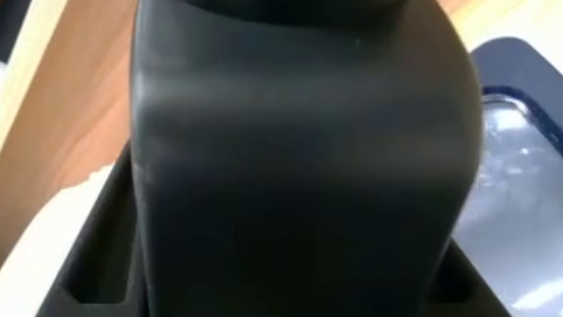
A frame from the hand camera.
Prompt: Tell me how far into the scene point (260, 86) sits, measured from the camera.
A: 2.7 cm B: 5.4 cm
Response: B

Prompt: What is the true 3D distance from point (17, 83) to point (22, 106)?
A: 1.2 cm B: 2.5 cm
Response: B

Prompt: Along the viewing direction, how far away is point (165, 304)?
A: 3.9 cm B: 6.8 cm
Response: B

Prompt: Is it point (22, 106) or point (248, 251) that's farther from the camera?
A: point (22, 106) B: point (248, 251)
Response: A

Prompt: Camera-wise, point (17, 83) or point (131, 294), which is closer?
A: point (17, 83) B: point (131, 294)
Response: B

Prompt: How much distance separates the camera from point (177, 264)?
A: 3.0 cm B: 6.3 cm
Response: B

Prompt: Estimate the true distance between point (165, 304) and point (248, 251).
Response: 1.5 cm.

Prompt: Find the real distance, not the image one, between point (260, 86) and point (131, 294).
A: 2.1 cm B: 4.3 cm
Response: B

